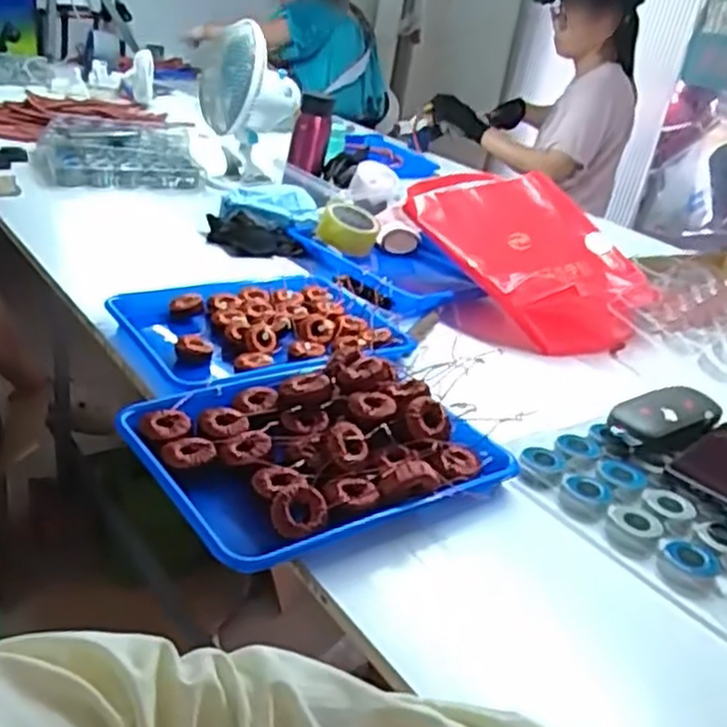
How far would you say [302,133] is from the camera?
4.798 feet

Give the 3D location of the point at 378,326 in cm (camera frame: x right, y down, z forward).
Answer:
(1.9, -4.9, 103.1)

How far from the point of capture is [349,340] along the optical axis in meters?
0.99

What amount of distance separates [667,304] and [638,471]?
0.38 m

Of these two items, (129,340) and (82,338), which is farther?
(82,338)

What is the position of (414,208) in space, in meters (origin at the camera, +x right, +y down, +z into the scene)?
(0.075, -0.231, 1.194)

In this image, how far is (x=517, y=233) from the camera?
1.23 meters

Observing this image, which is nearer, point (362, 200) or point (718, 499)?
point (718, 499)

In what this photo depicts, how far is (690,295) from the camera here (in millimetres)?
1160

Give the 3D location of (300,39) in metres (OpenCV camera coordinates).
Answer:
(-0.217, -1.110, 2.695)

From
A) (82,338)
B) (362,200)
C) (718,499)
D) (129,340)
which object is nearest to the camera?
(718,499)

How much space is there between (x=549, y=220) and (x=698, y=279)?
229 mm

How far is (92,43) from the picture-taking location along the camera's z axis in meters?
2.38

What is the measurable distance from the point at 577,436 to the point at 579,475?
0.06m

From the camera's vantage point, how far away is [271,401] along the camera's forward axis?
81.5cm

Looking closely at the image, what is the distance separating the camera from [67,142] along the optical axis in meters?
1.58

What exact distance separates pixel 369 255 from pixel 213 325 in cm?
40.2

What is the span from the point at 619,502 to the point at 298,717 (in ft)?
1.76

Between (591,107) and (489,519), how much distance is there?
1467 mm

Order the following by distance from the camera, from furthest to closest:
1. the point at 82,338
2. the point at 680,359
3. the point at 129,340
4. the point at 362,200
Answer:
1. the point at 82,338
2. the point at 362,200
3. the point at 680,359
4. the point at 129,340

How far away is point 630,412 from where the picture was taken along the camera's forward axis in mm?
865

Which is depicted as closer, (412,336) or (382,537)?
(382,537)

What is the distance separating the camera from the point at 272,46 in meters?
2.72
